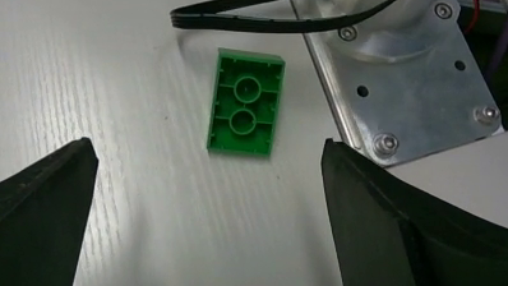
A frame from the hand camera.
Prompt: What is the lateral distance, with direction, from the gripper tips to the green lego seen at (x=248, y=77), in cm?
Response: right 1.6 cm

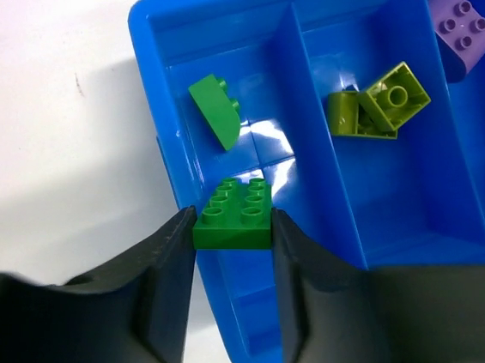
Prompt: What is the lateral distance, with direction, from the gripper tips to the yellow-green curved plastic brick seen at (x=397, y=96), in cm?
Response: right 10.3 cm

